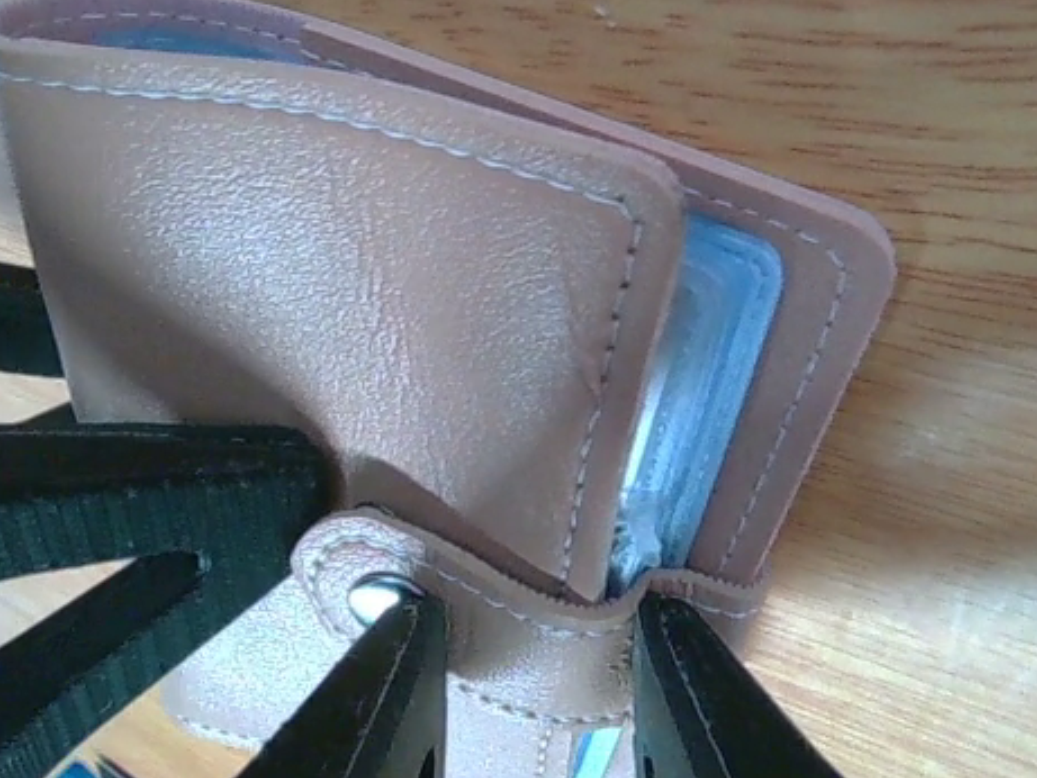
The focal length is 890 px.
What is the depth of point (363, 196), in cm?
7.5
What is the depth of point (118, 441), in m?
0.08
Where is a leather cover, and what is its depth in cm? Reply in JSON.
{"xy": [361, 241], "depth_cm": 7.7}
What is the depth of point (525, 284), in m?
0.07
